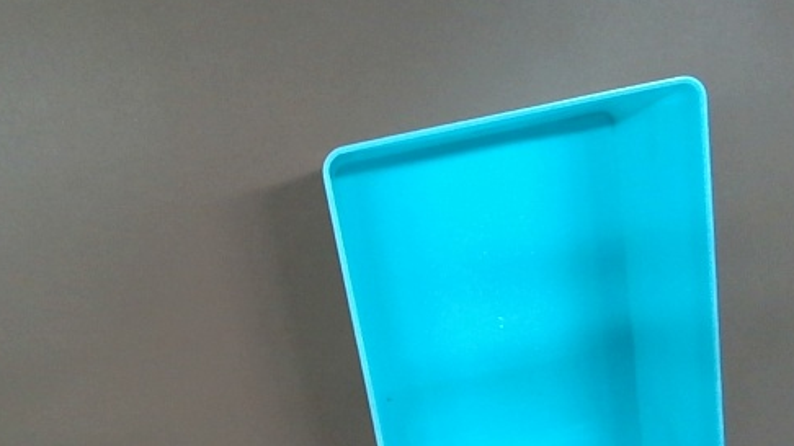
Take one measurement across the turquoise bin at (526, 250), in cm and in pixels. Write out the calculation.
Real size ≈ 25.8 cm
Edge pixels: (363, 371), (716, 300)
Size in the image = √((716 − 363)² + (371 − 300)²) = 360 px
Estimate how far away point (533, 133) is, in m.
0.482
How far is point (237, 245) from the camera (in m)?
0.497
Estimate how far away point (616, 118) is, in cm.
47.6
